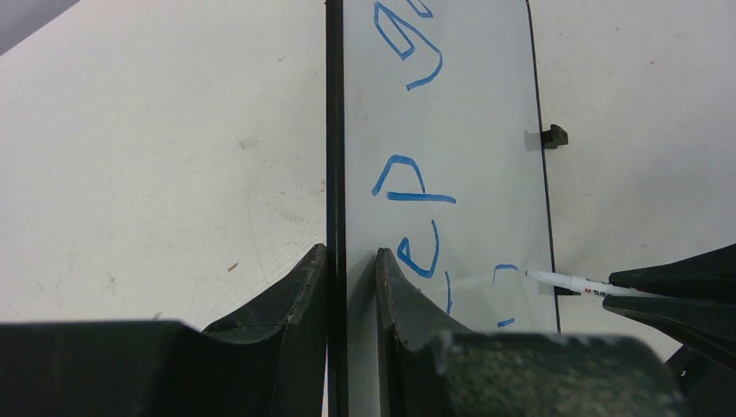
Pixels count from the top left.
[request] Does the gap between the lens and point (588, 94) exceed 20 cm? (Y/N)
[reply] Y
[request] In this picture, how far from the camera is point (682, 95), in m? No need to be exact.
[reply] The camera is 0.40 m from point (682, 95).
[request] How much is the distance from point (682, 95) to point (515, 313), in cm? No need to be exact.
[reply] I get 33 cm.
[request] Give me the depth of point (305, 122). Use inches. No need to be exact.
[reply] That's 16 in.
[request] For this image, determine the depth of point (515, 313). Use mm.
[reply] I'd estimate 264 mm.
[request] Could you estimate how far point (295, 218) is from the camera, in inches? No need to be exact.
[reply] It's roughly 15 in from the lens.
